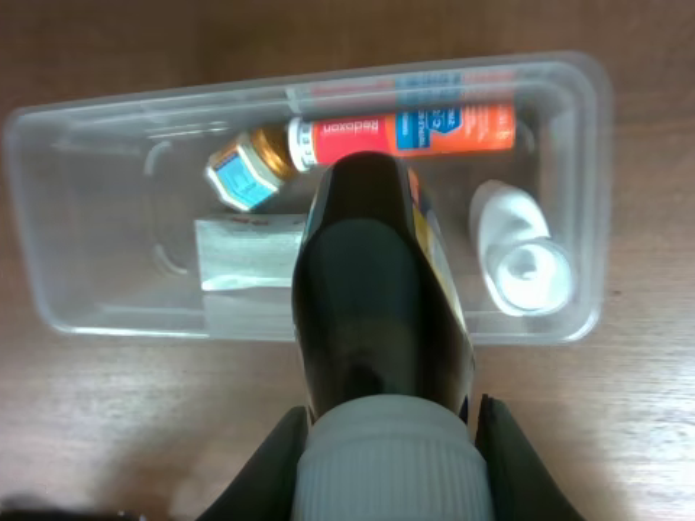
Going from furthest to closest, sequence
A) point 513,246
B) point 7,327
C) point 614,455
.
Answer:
1. point 7,327
2. point 614,455
3. point 513,246

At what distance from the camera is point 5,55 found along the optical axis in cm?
38.0

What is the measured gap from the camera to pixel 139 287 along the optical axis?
395 millimetres

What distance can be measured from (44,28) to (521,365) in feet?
1.44

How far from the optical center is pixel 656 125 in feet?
0.91

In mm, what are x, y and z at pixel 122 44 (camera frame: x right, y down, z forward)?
(-167, -161, 354)

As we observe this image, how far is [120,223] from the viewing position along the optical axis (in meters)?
0.39

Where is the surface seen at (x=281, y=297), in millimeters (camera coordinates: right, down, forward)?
(-45, 26, 329)

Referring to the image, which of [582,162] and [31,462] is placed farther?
[31,462]

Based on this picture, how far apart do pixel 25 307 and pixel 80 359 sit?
0.223ft

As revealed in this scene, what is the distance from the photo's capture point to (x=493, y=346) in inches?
13.04

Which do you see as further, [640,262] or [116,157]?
[116,157]

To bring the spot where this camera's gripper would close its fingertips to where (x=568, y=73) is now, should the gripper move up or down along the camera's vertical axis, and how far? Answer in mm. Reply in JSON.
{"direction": "up", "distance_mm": 118}

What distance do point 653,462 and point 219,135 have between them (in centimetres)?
38.9

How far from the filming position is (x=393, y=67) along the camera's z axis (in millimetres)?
307

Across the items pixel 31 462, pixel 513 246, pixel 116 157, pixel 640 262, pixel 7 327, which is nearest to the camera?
pixel 513 246

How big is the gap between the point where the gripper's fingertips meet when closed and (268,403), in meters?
0.31

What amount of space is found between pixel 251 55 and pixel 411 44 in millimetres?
113

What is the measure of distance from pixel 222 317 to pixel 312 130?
0.15m

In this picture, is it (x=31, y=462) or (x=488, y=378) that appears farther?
(x=31, y=462)

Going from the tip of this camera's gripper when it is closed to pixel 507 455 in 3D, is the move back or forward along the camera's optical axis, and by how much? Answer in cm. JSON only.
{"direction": "back", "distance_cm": 2.6}

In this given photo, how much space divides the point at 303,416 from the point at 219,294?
27.0cm

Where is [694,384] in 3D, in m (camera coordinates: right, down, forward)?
(0.232, 0.083, 0.302)

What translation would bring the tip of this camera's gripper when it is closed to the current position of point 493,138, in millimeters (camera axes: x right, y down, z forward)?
(82, -107, 179)

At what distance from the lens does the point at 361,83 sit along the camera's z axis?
0.887 ft

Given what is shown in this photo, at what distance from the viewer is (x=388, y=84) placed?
0.27 m

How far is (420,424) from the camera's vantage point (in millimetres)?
71
